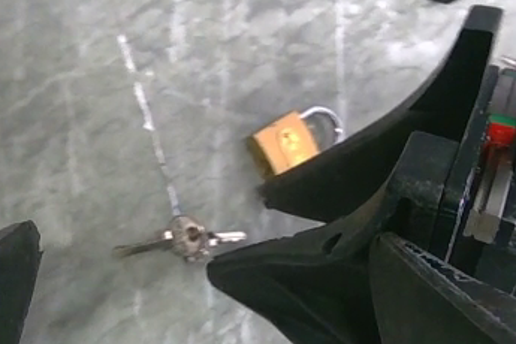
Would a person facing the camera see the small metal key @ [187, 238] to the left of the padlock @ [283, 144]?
No
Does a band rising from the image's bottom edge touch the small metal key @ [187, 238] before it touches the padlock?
Yes
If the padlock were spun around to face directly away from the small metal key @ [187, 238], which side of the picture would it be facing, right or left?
Right
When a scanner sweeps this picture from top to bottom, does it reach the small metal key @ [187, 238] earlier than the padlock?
No
